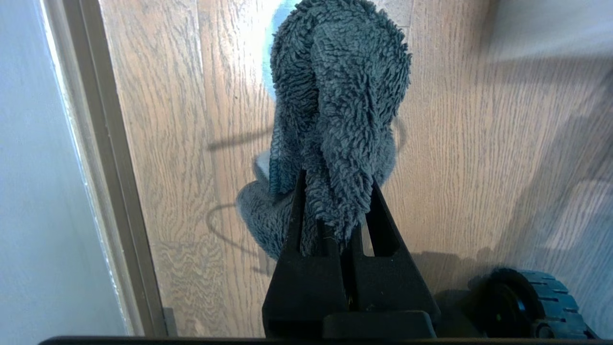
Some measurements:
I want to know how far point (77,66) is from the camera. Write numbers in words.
thirty-four centimetres

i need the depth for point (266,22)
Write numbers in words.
thirty-seven centimetres

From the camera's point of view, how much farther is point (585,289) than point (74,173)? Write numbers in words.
sixteen centimetres

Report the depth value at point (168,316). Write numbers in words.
fifty-six centimetres

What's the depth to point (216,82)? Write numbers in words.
forty centimetres

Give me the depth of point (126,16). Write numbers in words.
thirty-seven centimetres

